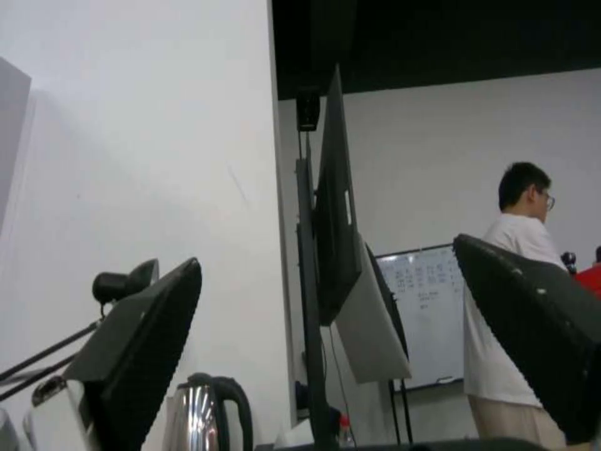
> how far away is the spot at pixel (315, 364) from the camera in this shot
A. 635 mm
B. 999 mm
B.
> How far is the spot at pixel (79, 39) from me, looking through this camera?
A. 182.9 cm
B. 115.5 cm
B.
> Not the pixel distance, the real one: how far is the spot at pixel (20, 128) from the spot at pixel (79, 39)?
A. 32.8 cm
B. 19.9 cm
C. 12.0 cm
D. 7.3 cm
A.
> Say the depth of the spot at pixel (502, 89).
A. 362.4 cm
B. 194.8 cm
A.
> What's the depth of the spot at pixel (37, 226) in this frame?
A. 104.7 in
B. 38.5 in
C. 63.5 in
B.
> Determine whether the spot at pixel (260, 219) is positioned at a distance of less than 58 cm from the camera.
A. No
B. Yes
A.
